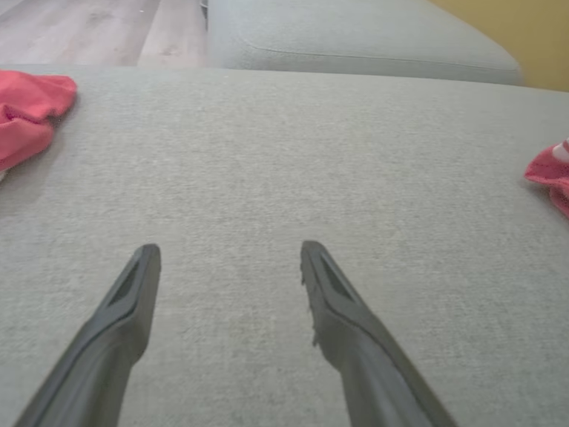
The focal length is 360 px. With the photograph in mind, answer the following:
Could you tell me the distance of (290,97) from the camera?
13.54 inches

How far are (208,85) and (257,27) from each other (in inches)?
14.68

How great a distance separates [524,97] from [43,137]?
476 millimetres

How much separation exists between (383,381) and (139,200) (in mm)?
180

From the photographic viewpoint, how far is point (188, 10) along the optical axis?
197.8 cm

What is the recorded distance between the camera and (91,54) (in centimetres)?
132.5

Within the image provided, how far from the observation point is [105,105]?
0.952 feet

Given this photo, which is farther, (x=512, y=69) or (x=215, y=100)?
(x=512, y=69)

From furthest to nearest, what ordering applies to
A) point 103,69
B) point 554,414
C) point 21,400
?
point 103,69 → point 554,414 → point 21,400

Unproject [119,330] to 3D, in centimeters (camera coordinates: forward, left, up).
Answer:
(7.0, 3.4, -2.4)

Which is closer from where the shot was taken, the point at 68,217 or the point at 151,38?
the point at 68,217

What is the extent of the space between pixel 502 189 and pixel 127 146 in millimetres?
264

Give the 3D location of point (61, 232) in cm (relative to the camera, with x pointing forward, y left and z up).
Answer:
(18.2, 12.1, -1.0)

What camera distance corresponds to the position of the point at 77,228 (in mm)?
186

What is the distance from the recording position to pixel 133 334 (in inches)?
2.90

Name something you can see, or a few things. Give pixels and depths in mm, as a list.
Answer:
- yellow wall (533,7): 771 mm

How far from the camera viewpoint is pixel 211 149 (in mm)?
257

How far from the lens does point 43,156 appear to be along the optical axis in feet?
0.74
